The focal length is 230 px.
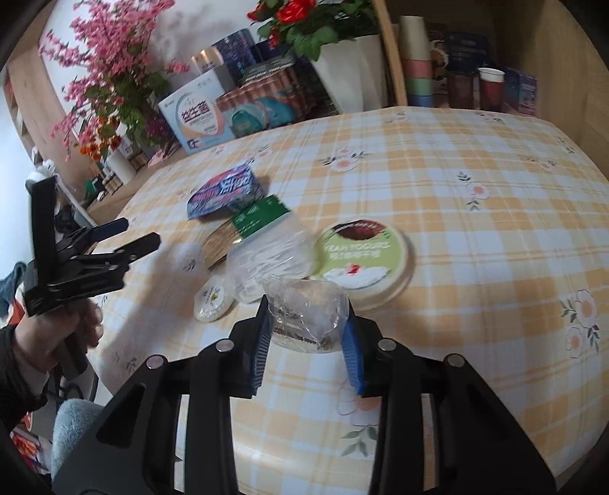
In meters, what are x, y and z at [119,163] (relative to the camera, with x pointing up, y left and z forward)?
(0.416, 0.965, 0.880)

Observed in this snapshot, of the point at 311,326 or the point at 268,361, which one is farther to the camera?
the point at 268,361

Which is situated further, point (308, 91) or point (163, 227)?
point (308, 91)

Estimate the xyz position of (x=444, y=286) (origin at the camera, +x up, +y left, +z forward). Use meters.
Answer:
(-0.032, -0.105, 0.153)

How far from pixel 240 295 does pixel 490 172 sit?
31.5 centimetres

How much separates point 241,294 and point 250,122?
0.474 meters

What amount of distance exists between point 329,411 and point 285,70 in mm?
595

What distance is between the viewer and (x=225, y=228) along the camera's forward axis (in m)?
0.272

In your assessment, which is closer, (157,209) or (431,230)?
(431,230)

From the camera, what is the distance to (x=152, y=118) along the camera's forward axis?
2.590ft

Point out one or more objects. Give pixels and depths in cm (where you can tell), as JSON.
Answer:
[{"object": "clear plastic bag", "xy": [266, 263]}, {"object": "small white round lid", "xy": [212, 301], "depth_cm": 19.4}, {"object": "checked tablecloth", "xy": [457, 190], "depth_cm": 20.9}, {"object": "green yogurt lid", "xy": [365, 259], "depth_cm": 17.1}]

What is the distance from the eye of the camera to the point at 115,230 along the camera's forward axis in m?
0.229

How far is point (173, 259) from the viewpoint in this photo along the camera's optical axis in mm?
280

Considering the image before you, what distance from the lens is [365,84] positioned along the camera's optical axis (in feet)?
1.312

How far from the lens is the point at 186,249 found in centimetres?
28.4

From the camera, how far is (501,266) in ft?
0.468

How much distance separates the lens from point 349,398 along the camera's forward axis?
4.93 inches

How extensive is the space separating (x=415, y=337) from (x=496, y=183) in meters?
0.207
